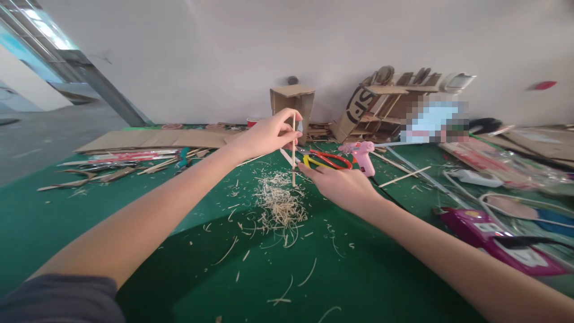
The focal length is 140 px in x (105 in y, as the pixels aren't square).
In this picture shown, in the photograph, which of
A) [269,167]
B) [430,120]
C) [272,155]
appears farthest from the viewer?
[430,120]

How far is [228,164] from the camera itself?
187 millimetres

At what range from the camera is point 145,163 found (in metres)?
0.367

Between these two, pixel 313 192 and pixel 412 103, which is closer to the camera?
pixel 313 192

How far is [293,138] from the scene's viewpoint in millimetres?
240

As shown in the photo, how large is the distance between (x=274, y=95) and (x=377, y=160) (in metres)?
0.355

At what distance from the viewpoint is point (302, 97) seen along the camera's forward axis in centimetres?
34.2

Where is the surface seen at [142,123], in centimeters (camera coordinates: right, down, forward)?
(-54.8, -19.9, 55.8)

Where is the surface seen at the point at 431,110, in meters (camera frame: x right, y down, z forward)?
(0.473, -0.212, 0.442)

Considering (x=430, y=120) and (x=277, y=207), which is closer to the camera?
(x=277, y=207)

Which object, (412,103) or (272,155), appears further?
(412,103)

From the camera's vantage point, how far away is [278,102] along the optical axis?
35.1 cm

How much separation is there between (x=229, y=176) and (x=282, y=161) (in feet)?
0.469

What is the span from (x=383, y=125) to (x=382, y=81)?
0.602ft

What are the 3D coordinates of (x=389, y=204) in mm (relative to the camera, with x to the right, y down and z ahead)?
(155, 82, 200)

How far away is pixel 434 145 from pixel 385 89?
34.6 centimetres

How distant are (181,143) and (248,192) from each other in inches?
11.83

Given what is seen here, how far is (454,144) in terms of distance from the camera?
0.441 metres

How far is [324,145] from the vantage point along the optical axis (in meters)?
0.463

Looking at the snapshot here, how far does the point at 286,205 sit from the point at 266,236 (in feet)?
0.231

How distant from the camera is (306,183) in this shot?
31.4 cm

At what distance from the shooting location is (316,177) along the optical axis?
240 mm

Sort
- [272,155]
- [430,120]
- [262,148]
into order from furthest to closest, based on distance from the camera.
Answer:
1. [430,120]
2. [272,155]
3. [262,148]
